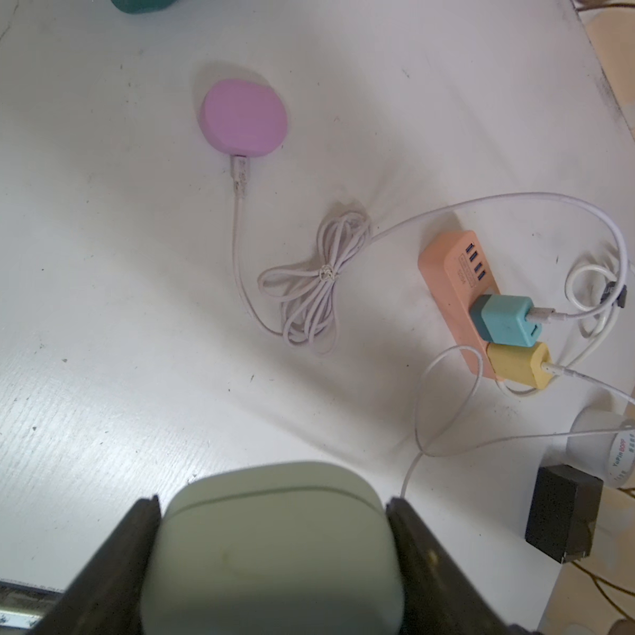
To place the peach power strip at the pink oval puck, the robot would have to move it horizontally to the left in the image.
In image terms, the vertical direction the peach power strip must move to reach the pink oval puck is up.
